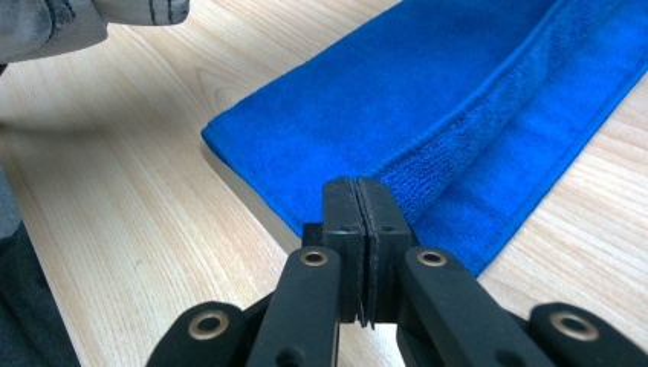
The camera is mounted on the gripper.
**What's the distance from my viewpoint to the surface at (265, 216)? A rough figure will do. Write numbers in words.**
Sixteen centimetres

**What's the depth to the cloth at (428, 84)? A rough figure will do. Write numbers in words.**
Twenty centimetres

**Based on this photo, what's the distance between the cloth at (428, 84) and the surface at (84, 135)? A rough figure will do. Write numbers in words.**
Twenty-one centimetres

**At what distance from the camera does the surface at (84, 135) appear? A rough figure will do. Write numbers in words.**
Twenty-one centimetres

